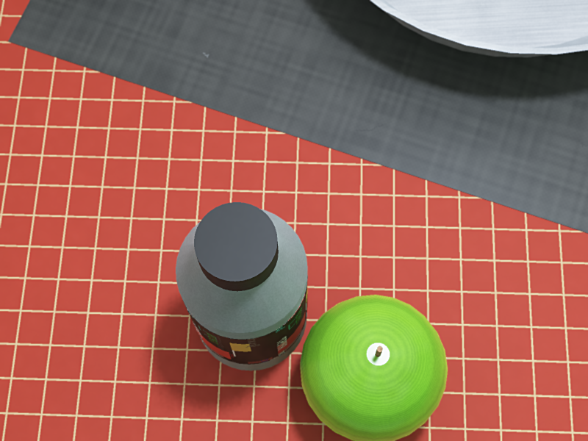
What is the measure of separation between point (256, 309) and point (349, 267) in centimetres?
10.3

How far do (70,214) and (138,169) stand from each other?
0.04 metres

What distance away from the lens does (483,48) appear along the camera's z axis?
0.44 m

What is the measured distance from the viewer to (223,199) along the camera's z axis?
46.0 centimetres

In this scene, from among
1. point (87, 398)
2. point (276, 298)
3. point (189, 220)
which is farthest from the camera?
point (189, 220)

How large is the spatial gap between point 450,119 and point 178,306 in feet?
0.54

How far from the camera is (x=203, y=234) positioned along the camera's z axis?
1.112ft

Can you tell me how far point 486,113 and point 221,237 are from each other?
0.19 meters

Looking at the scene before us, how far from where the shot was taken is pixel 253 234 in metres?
0.34

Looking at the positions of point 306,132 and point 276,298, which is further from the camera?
point 306,132

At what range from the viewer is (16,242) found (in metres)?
0.45

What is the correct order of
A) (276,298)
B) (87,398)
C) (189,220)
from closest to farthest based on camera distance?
(276,298) → (87,398) → (189,220)

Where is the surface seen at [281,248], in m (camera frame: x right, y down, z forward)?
(-0.005, 0.011, 0.355)

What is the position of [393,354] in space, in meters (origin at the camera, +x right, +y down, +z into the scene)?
(0.040, 0.053, 0.376)

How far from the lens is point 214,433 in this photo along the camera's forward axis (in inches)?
16.62

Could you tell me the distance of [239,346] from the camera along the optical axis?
38.3 cm

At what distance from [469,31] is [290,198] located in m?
0.13

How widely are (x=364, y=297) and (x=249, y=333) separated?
61 mm

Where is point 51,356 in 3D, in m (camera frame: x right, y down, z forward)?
(-0.112, 0.063, 0.435)

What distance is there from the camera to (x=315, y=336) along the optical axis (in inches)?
15.42

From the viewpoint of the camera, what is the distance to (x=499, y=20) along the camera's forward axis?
487 millimetres

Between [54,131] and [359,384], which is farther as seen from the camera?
[54,131]
